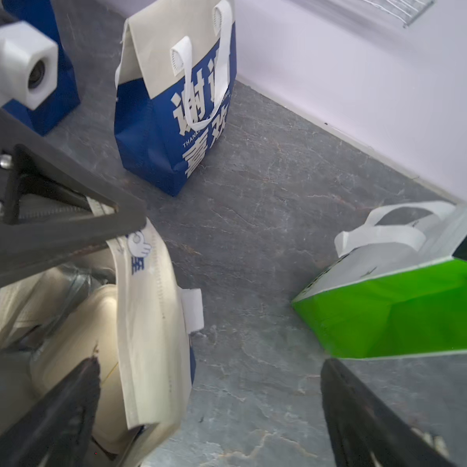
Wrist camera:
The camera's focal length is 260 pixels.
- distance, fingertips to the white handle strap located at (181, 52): 30.5cm
